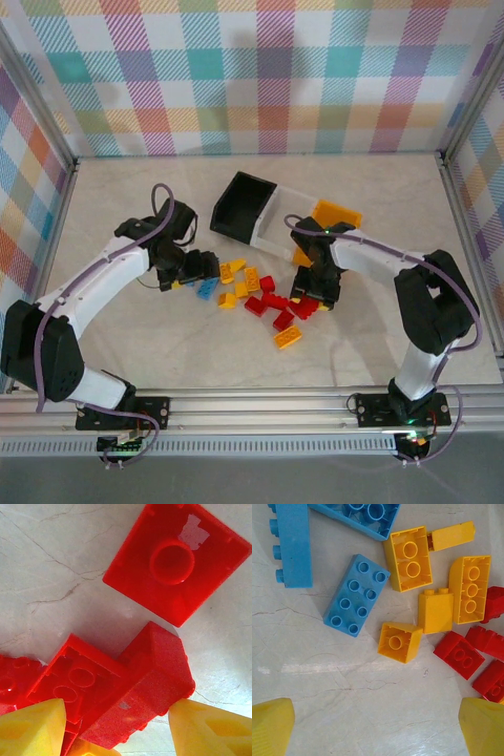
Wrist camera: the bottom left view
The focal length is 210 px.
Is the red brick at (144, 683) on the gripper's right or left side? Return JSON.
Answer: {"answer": "right"}
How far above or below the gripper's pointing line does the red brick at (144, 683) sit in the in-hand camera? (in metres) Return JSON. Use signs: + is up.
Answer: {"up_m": 0.02}
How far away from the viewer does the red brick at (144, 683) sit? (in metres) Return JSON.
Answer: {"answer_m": 0.08}
